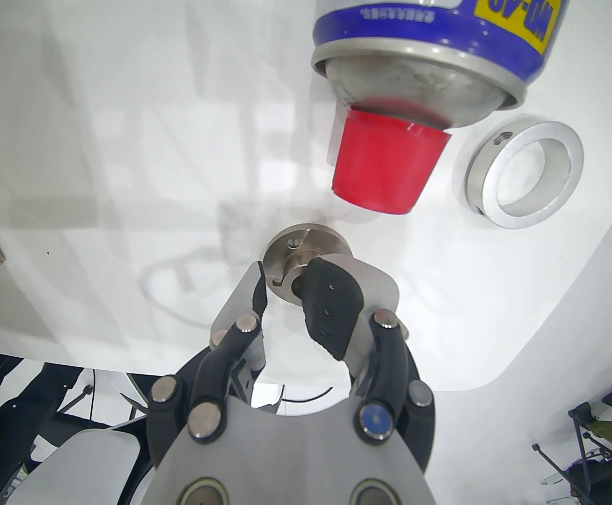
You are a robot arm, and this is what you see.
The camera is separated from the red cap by seven centimetres.
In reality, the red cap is three centimetres wide.
